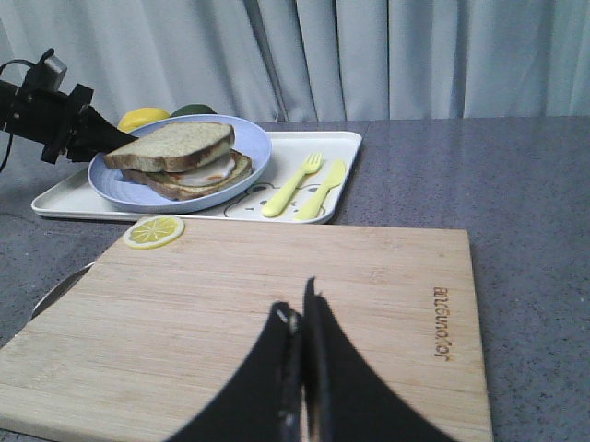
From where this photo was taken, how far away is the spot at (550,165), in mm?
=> 515
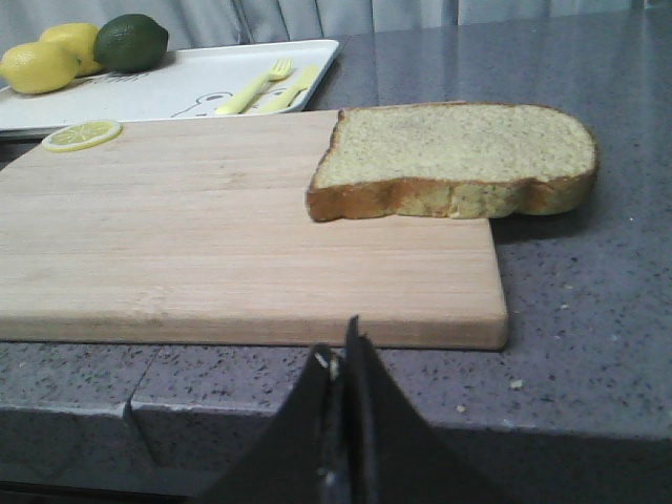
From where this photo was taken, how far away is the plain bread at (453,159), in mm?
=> 259
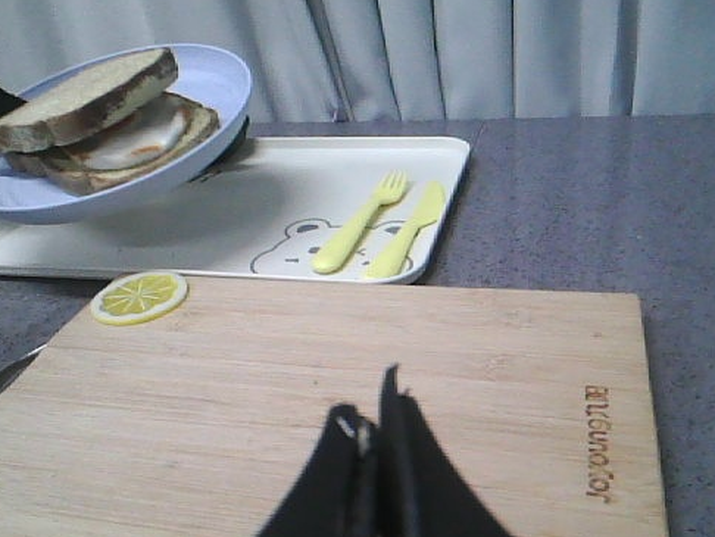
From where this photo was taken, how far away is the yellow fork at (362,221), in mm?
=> 522
